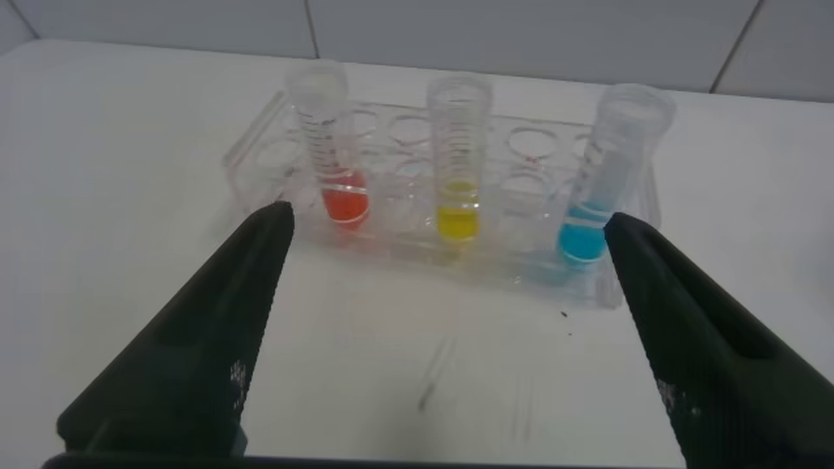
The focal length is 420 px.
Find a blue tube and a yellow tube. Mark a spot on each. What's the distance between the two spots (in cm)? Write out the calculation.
Blue tube: at (606, 176), depth: about 19.9 cm
Yellow tube: at (459, 164), depth: about 23.2 cm
Difference in the image plane: about 6.7 cm
Depth difference = 23.2 - 19.9 = 3.3 cm
Total distance = sqrt(difference in the image plane^2 + depth difference^2) = sqrt(6.7^2 + 3.3^2) = 7.5 cm
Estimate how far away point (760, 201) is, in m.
0.305
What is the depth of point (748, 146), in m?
0.344
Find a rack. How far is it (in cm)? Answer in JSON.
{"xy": [390, 137], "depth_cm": 25.7}
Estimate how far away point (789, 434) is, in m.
0.061
